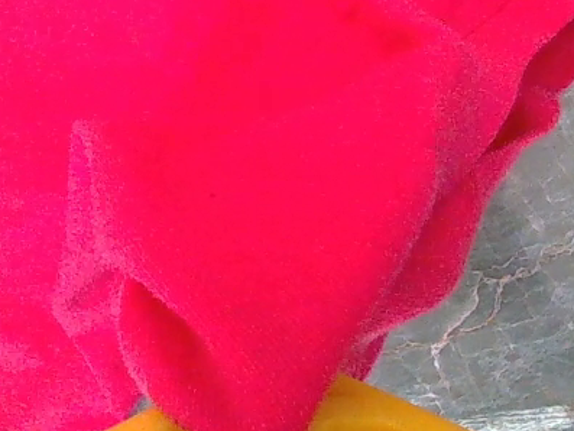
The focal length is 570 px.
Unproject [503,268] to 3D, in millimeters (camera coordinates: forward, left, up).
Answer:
(238, -91, -22)

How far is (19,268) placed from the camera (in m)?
0.30

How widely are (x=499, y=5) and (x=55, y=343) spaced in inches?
10.49

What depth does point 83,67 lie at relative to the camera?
0.29 meters

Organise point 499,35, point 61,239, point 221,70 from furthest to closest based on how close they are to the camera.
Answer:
1. point 61,239
2. point 221,70
3. point 499,35

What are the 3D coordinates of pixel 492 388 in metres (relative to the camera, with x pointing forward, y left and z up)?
(0.244, -0.087, -0.073)

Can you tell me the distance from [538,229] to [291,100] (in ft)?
0.39

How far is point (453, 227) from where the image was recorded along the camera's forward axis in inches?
8.83

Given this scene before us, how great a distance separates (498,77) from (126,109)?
17.6cm

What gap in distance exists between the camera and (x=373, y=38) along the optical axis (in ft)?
0.80

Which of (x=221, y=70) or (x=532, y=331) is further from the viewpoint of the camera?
(x=221, y=70)

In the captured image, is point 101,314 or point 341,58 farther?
point 101,314

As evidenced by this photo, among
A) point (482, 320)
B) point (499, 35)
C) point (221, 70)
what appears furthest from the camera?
point (221, 70)

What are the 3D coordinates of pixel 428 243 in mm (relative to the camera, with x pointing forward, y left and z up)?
(222, -55, -11)

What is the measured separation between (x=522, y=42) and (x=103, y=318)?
227 mm

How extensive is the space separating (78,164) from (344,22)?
0.15 meters

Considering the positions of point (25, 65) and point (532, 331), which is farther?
point (25, 65)

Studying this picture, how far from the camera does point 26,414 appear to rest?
0.31 meters

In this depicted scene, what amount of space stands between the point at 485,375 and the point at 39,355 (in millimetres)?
221

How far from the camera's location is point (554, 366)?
0.24 m

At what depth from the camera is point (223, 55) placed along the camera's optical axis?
10.35 inches

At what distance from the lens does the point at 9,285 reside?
0.30 metres

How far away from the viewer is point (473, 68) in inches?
8.41
